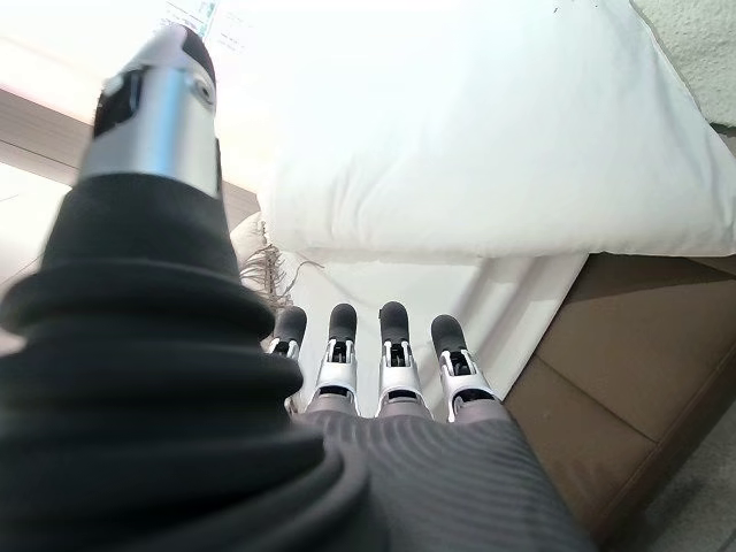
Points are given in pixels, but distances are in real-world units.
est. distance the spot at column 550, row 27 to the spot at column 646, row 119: 15.4 cm
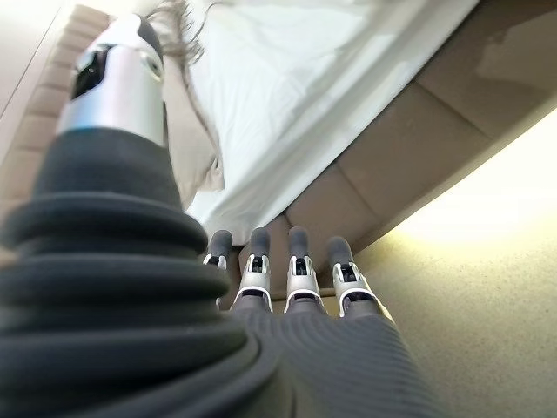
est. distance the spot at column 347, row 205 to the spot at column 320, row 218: 6.9 cm
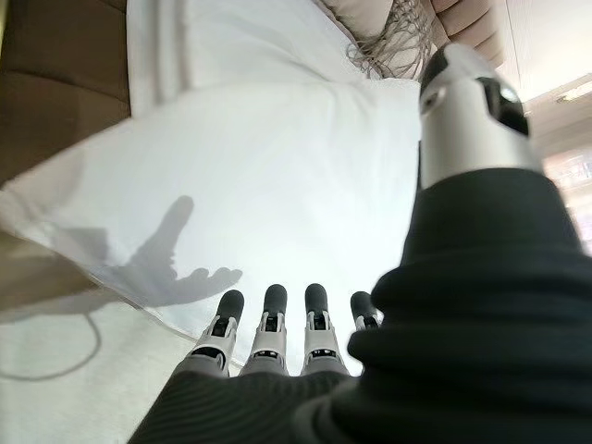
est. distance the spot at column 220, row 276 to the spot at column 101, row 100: 38.5 cm
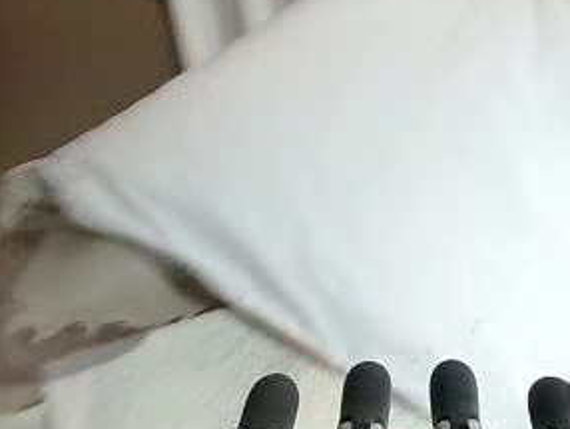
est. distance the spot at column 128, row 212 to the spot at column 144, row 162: 3.3 cm
